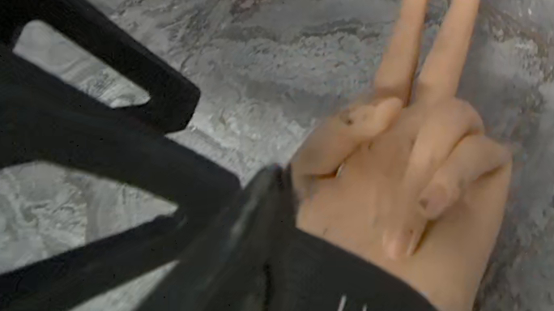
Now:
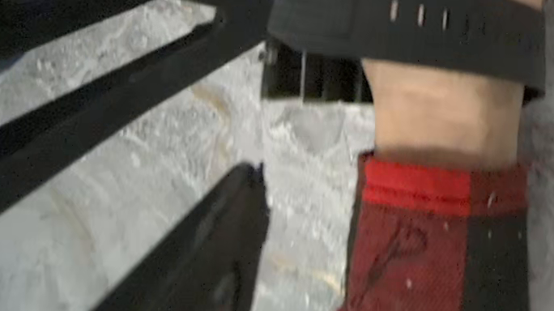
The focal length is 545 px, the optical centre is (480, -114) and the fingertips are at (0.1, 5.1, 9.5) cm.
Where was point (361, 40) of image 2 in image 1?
out of view
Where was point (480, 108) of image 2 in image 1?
out of view
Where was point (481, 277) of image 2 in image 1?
out of view
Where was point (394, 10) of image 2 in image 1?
[341, 305]
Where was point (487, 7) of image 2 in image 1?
out of view
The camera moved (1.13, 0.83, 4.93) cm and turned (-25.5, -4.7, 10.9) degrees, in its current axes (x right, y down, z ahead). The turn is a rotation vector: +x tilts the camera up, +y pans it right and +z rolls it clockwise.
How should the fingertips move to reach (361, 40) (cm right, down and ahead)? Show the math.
Match in image 1: out of view, so can't triangulate
Depth by eye ≈ 13.3 cm
Right of the camera ≈ -2.9 cm
Down from the camera ≈ 3.5 cm
From the fingertips = (right, down, depth) − fingertips = (-2.9, 3.5, 13.3) − (0.1, 5.1, 9.5) = (-3.0, -1.6, 3.8) cm
Is that point where the fingertips would close? no
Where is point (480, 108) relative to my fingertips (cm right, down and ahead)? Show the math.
Match in image 1: out of view, so can't triangulate
Depth by eye ≈ 16.6 cm
Right of the camera ≈ 0.0 cm
Down from the camera ≈ 6.3 cm
From the fingertips = (right, down, depth) − fingertips = (0.0, 6.3, 16.6) − (0.1, 5.1, 9.5) = (-0.1, 1.2, 7.1) cm
Is that point where the fingertips would close? no
